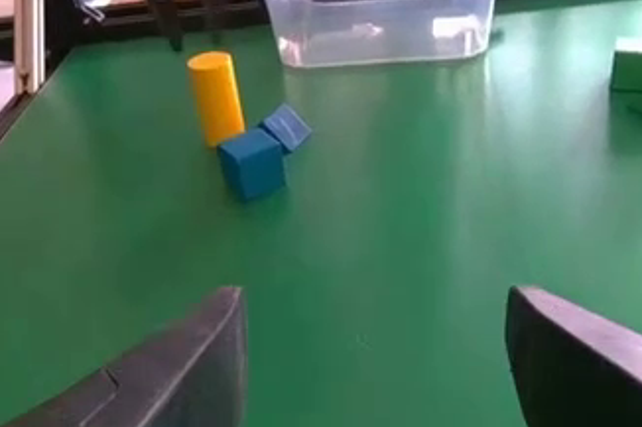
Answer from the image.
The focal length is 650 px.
Input: Measured only along the gripper's pointing direction, how far away from the fingertips is the yellow cylinder seen at (215, 97)? A rough figure will do. Tell me briefly.
Output: Approx. 34 cm.
Input: Looking at the image, how far left or right of the fingertips is the yellow cylinder seen at (215, 97)? A rough figure will do. Tell me briefly.
Output: 9 cm left or so.
